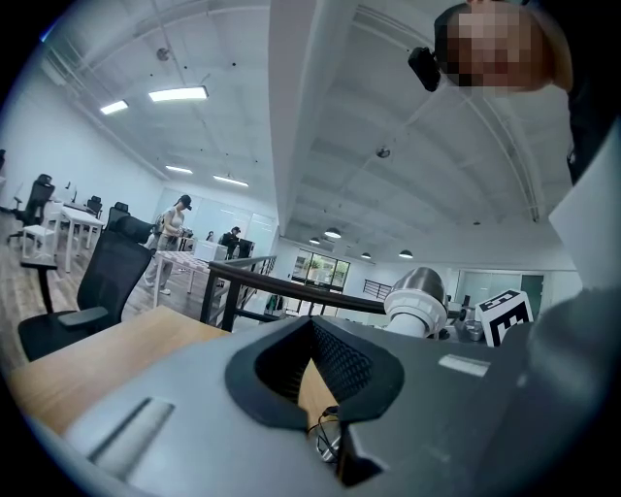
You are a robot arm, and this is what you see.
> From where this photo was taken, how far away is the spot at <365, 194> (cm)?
444.1 cm
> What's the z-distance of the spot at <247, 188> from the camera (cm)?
513.6 cm
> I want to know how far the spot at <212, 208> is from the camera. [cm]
467.6 cm
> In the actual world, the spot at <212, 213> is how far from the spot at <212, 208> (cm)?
18.6 cm
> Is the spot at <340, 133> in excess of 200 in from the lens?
no
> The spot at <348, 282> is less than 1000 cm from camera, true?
yes
